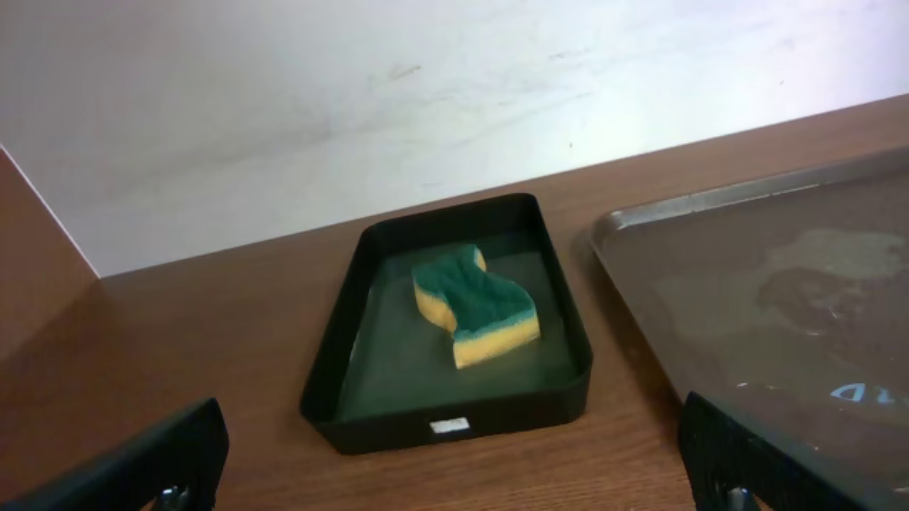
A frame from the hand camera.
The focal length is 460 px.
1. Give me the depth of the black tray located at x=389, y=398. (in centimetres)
33.1 centimetres
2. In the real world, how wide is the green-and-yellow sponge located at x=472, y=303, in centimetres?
7.9 centimetres
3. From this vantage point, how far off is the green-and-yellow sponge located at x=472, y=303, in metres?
0.358 metres
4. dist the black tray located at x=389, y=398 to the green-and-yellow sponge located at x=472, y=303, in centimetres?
9.3 centimetres
